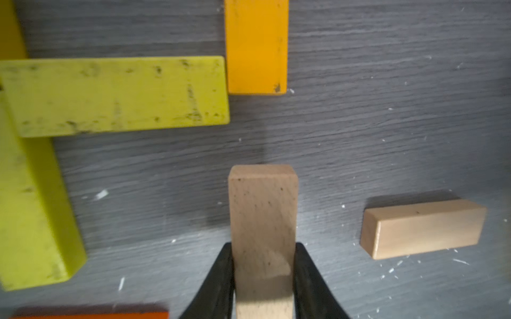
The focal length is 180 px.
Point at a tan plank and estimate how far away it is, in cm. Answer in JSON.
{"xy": [263, 186], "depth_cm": 7.1}
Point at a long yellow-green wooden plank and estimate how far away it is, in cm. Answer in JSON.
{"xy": [68, 96], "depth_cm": 7.5}
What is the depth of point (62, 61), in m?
0.072
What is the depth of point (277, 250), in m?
0.078
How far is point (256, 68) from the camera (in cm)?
8.5
